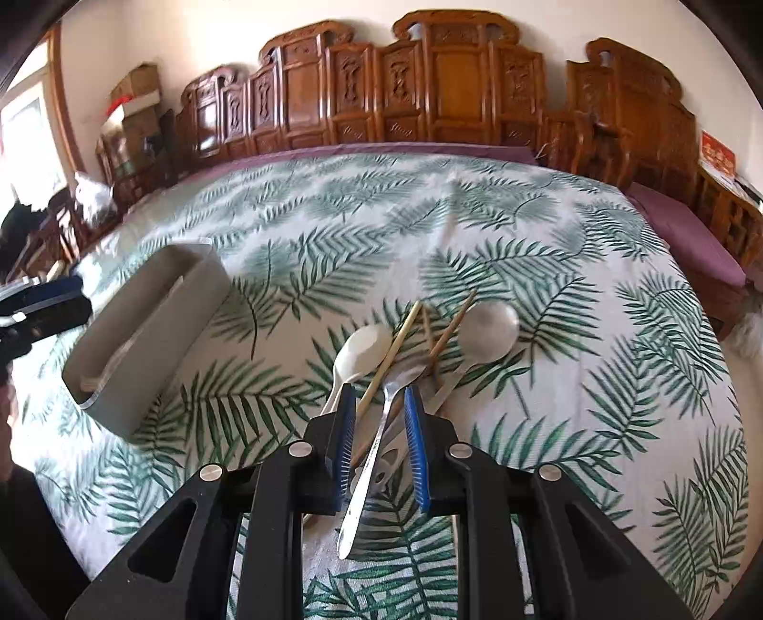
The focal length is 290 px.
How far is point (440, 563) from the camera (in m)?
0.110
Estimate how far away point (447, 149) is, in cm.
90.6
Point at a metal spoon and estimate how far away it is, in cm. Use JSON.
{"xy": [404, 373], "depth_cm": 19.1}
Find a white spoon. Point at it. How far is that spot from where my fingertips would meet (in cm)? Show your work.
Where the fingertips would meet: pixel (382, 402), depth ≈ 12.9 cm
White spoon: pixel (366, 347), depth ≈ 19.2 cm
Forward = object depth - fingertip depth = 19.2 - 12.9 = 6.3 cm
Right of the fingertips ≈ -0.9 cm
Down from the fingertips ≈ -2.0 cm
Distance = sqrt(forward^2 + right^2 + down^2) = sqrt(6.3^2 + (-0.9)^2 + (-2.0)^2) = 6.7 cm
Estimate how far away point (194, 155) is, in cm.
136.5
